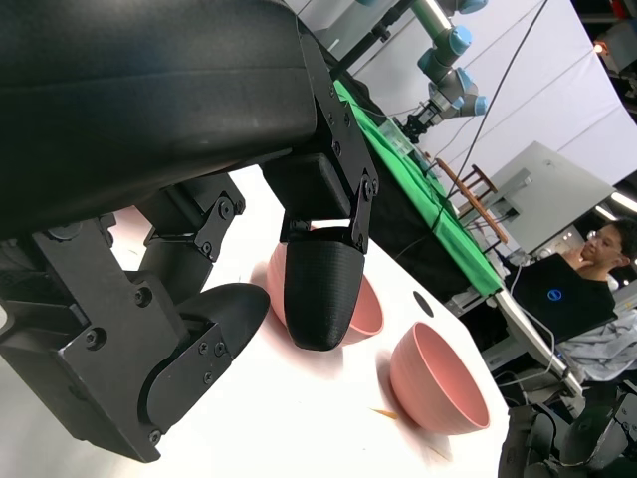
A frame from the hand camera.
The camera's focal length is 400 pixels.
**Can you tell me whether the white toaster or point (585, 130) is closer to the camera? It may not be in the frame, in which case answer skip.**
skip

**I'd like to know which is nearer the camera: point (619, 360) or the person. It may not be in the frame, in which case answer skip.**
The person

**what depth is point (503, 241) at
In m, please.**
1.3 meters

